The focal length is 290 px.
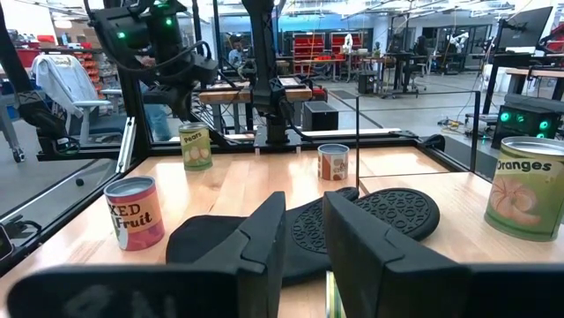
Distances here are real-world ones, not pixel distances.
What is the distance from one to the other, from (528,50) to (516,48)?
16.1 cm

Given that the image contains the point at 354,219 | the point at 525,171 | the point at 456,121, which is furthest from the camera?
the point at 456,121

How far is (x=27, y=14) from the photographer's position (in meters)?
3.524

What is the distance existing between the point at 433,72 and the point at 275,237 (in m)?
6.024

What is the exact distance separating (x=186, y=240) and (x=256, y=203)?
0.156m

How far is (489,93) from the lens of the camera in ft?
11.472

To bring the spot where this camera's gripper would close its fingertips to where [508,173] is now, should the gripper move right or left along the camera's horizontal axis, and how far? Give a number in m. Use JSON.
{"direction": "right", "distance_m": 0.240}

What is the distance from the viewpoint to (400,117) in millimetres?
3728

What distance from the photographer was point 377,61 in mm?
4900

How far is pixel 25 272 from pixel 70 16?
16.361ft

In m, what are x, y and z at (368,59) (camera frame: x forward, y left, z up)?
(4.879, -1.486, 1.701)

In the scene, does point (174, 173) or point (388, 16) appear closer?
point (174, 173)

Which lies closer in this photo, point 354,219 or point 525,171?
point 354,219

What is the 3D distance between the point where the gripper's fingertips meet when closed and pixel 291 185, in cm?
45.5

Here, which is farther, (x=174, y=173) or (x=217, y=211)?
(x=174, y=173)

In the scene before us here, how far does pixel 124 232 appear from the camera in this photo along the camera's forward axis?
369mm

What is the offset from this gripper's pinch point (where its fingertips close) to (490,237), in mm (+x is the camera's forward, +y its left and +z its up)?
(204, -220, -67)

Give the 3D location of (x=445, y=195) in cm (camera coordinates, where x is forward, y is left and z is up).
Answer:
(41.0, -23.6, -5.2)

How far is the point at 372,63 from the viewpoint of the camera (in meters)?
4.948

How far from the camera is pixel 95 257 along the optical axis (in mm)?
379

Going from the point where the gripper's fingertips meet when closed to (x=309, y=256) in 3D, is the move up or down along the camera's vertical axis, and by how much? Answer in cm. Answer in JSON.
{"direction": "down", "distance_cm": 9.4}

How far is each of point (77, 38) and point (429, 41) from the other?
18.253 ft

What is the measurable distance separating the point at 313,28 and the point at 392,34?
137.1cm

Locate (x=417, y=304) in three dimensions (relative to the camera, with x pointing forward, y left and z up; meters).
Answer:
(0.051, -0.024, -0.026)

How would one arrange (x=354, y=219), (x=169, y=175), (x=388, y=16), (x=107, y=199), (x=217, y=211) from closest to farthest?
(x=354, y=219) < (x=107, y=199) < (x=217, y=211) < (x=169, y=175) < (x=388, y=16)

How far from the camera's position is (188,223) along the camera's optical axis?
1.359 ft

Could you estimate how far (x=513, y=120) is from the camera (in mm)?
2899
